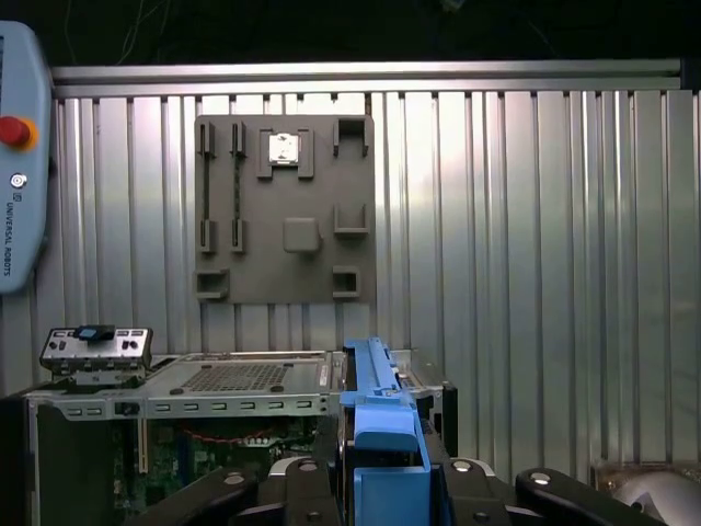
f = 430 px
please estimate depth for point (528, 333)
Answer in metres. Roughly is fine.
0.52 meters.

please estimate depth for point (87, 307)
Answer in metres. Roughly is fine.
0.50 meters.

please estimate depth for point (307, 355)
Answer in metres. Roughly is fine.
0.48 meters.

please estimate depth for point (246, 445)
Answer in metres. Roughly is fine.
0.49 meters.

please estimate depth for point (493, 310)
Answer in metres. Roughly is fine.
0.51 meters.

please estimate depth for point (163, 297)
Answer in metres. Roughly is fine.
0.50 meters.

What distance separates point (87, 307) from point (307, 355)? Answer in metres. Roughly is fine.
0.27 meters.

